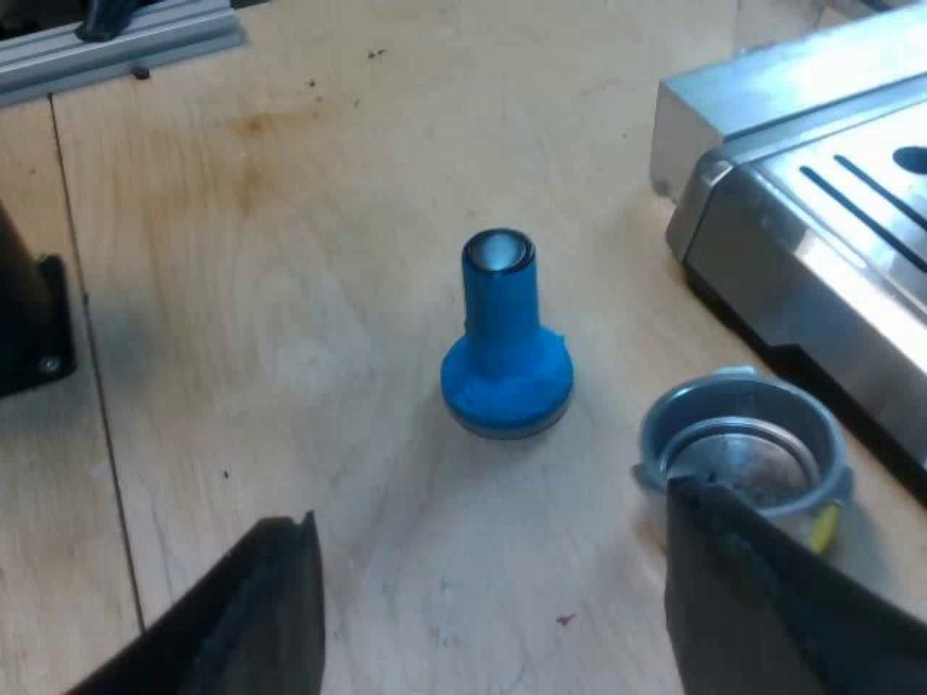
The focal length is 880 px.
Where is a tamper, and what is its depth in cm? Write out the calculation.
Position in the image: (503, 340)
Edge pixels: (506, 229), (506, 437)
Size in the image = 437 − 229 = 208 px
Real size ≈ 7.7 cm
Distance = focal length × real size ÷ size in the image = 880 × 7.7 ÷ 208 = 32.6 cm
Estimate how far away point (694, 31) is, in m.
0.524
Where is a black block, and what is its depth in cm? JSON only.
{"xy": [29, 319], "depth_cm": 36.1}
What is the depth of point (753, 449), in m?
0.293
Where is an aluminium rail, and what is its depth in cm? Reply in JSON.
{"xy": [118, 44], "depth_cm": 52.4}
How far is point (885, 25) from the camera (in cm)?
41.2
